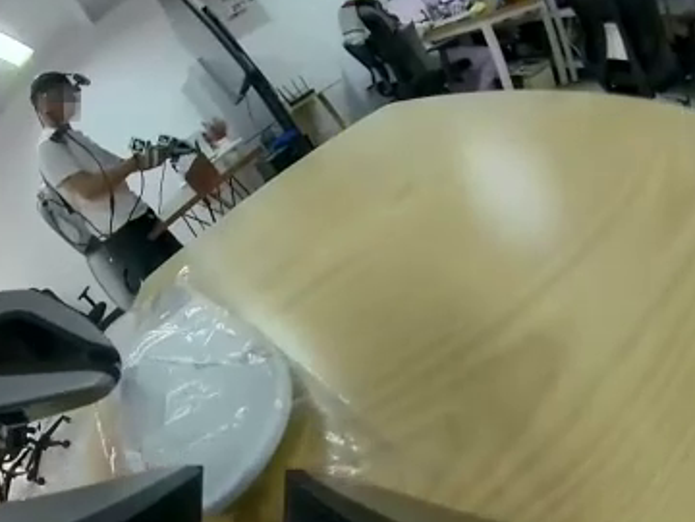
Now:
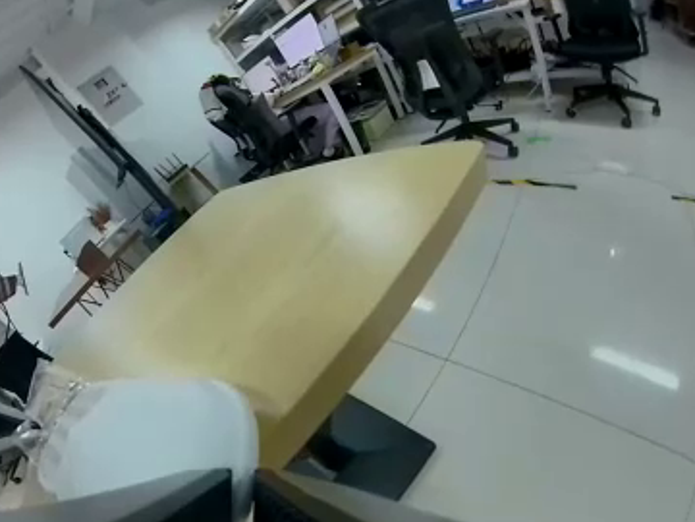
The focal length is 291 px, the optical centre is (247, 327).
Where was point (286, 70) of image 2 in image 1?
[438, 4]
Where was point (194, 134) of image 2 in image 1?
[325, 58]
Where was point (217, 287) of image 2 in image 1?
[462, 215]
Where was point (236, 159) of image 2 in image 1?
[368, 93]
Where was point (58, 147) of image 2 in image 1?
[177, 57]
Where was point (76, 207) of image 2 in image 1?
[189, 121]
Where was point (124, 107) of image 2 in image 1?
[250, 21]
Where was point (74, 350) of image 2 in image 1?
[177, 267]
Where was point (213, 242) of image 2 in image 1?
[413, 153]
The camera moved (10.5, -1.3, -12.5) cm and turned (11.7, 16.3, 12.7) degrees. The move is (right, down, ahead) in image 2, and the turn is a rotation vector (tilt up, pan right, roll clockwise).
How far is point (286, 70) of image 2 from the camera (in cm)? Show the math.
In image 1: (438, 4)
Lens distortion: too large to triangulate
Estimated depth ≈ 247.8 cm
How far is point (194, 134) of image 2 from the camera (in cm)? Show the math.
In image 1: (325, 58)
Lens distortion: too large to triangulate
Estimated depth ≈ 302.2 cm
